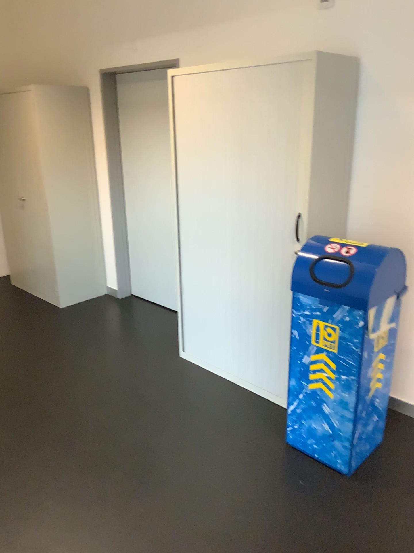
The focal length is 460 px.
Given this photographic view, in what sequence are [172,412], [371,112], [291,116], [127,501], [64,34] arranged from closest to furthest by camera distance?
[127,501] → [291,116] → [371,112] → [172,412] → [64,34]

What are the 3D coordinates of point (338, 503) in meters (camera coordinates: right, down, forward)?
(0.58, 1.02, 2.01)

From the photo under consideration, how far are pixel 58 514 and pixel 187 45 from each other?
9.47ft

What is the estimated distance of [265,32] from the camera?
8.82 ft

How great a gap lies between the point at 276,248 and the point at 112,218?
2.19 meters

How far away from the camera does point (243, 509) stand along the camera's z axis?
6.50 feet

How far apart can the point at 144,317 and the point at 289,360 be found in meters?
1.88

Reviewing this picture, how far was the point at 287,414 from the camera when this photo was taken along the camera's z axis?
2.40 meters

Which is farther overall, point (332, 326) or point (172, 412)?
point (172, 412)

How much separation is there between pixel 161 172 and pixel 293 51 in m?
1.58

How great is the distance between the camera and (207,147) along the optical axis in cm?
267

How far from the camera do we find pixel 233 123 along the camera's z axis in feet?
8.21

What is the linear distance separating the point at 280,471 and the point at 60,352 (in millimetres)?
1880

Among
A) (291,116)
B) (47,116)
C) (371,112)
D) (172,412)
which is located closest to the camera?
(291,116)

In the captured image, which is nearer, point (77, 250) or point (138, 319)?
point (138, 319)

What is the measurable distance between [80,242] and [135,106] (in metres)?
1.31

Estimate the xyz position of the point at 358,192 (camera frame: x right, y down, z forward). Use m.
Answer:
(0.84, -0.43, 2.53)

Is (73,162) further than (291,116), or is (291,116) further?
(73,162)

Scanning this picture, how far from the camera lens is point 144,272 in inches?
170

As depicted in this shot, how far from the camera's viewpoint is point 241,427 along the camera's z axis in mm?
2525

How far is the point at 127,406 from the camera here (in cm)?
272

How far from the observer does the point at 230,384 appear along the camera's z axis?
295cm

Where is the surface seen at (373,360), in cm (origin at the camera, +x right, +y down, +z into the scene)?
(73, 40, 201)
